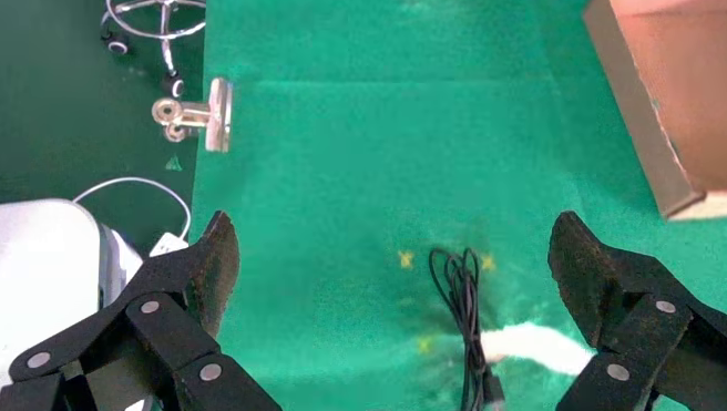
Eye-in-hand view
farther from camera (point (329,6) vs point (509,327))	point (329,6)
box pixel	(663,162)
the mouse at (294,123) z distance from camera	not in the image
